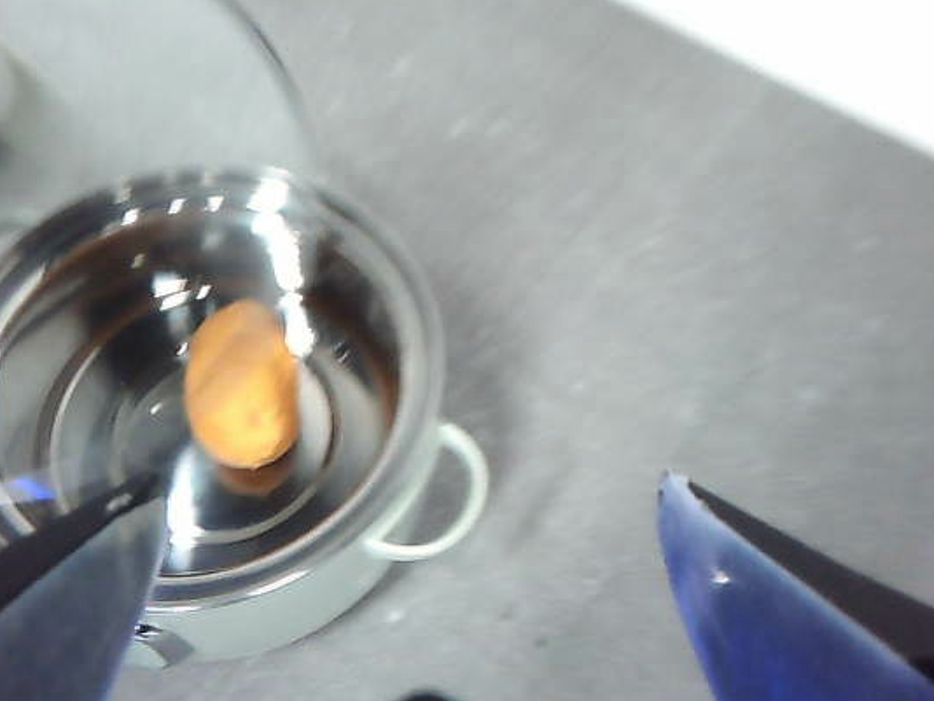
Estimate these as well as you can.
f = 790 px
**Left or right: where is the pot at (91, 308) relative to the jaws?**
left

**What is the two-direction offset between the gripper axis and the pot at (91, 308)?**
18.4 cm to the left; 7.5 cm down

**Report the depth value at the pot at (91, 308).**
around 45.4 cm

